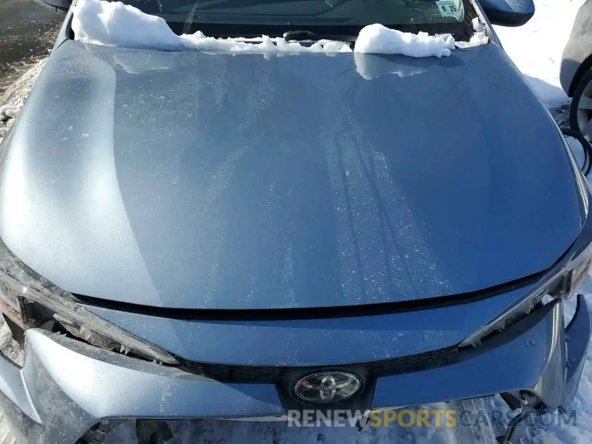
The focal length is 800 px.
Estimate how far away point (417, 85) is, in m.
2.37
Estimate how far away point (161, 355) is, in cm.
175.7
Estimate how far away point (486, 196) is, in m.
2.00
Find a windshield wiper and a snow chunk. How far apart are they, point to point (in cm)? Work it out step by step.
Windshield wiper: at (315, 36), depth ≈ 257.5 cm
Snow chunk: at (403, 42), depth ≈ 251.1 cm
Offset across the image ≈ 27.7 cm
Depth offset = 257.5 − 251.1 = 6.4 cm
Total distance = √(offset across the image² + depth offset²) = √(27.7² + 6.4²) = 28.4 cm
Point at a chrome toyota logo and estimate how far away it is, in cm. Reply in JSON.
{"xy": [326, 387], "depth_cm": 181.8}
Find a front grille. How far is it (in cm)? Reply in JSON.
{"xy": [285, 370], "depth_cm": 177.4}
